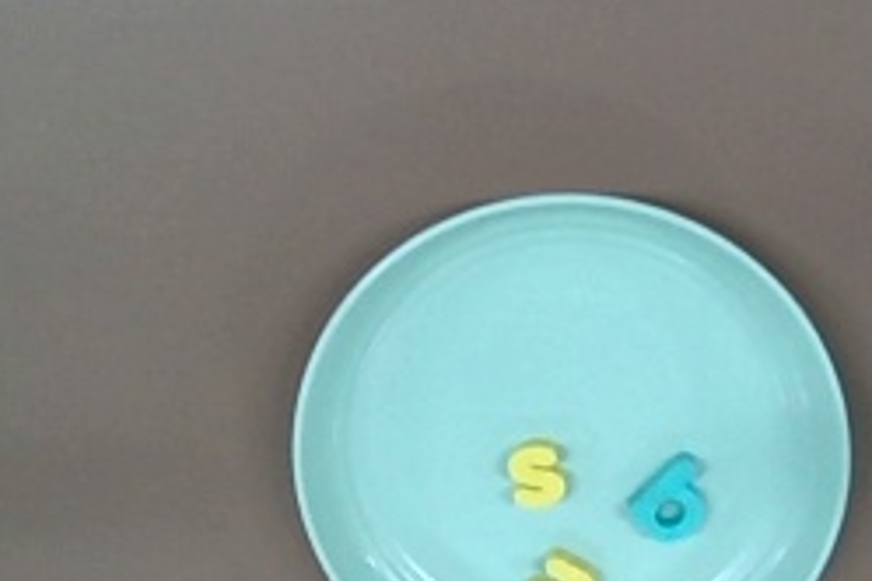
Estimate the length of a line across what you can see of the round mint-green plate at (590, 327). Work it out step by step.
Actual size: about 19.7 cm
Opposite edges: (295, 453), (849, 453)
Size in the image = 849 - 295 = 554 px
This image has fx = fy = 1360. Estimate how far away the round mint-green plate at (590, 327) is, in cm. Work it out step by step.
Distance = focal length * actual size / size in the image = 1360 * 19.7 / 554 = 48.4 cm
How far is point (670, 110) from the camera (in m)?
0.47
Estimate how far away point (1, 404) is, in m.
0.51
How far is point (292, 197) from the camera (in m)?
0.48
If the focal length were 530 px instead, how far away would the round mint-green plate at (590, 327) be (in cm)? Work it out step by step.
Distance = focal length * actual size / size in the image = 530 * 19.7 / 554 = 18.8 cm
